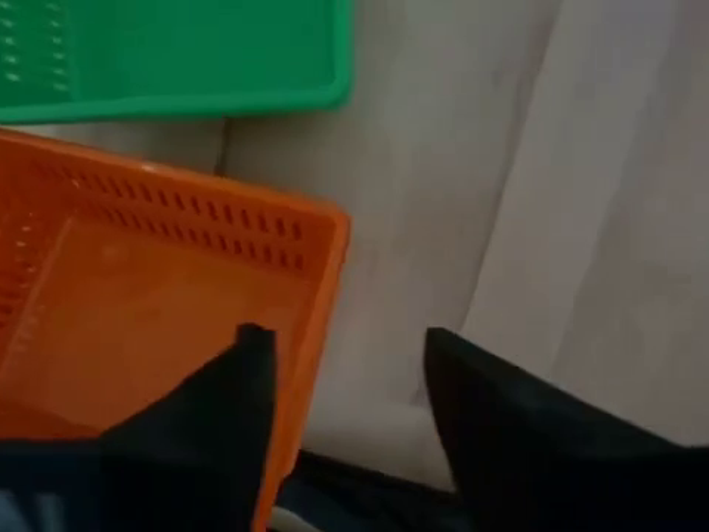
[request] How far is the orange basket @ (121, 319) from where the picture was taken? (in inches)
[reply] 9.5 inches.
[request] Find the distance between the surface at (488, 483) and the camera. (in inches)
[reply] 3.1 inches.
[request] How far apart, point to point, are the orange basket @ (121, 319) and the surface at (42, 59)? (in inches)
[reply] 5.3 inches.
